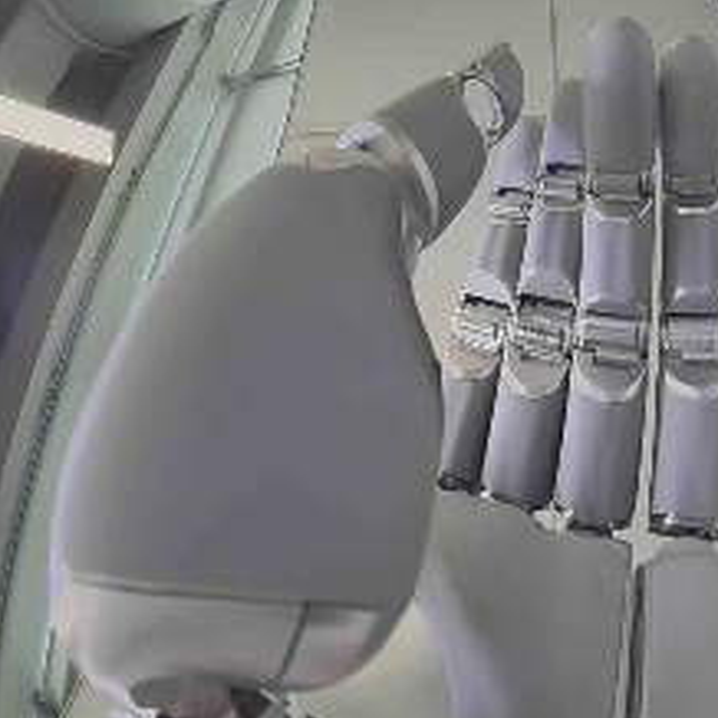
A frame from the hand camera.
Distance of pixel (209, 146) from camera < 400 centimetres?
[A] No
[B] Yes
[B] Yes
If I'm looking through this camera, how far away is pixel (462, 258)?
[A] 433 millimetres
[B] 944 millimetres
[B] 944 millimetres
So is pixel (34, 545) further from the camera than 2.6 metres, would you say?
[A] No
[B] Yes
[A] No
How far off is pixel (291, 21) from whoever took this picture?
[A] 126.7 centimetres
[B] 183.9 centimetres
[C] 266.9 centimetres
[B] 183.9 centimetres
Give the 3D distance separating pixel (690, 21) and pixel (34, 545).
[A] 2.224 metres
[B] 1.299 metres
[A] 2.224 metres
